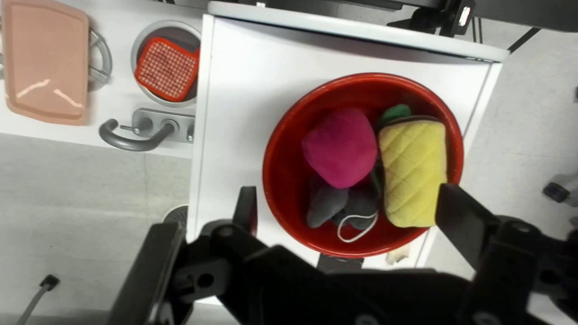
Q: How much is the width of the yellow soft toy at x=413, y=174? A rough figure will do. Reply in plain English.
A: The yellow soft toy at x=413, y=174 has a width of 4 cm.
Q: I'd like the real length of the yellow soft toy at x=413, y=174, please. A rough figure will do. Reply in plain English.
A: The longest visible dimension of the yellow soft toy at x=413, y=174 is 8 cm.
Q: Give me the depth of the yellow soft toy at x=413, y=174. A rough figure will do. Reply in plain English.
A: The z-distance from the camera to the yellow soft toy at x=413, y=174 is 24 cm.
